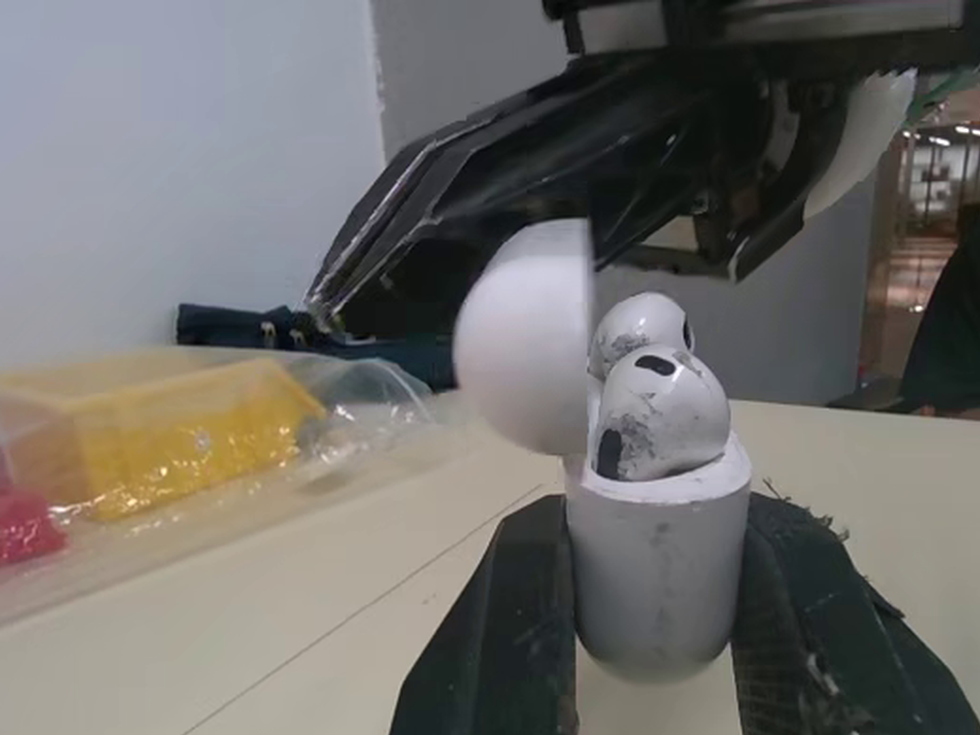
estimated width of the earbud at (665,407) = 13 millimetres.
